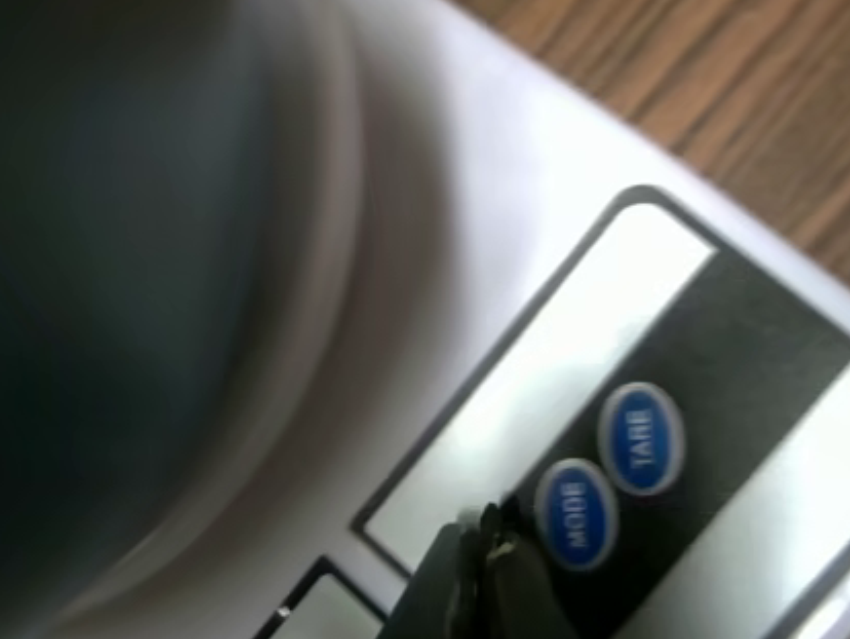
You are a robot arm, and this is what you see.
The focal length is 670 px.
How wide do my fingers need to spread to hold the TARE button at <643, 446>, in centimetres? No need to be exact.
1 cm.

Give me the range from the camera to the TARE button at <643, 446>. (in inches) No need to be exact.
4 in.

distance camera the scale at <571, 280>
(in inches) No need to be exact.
4 in.

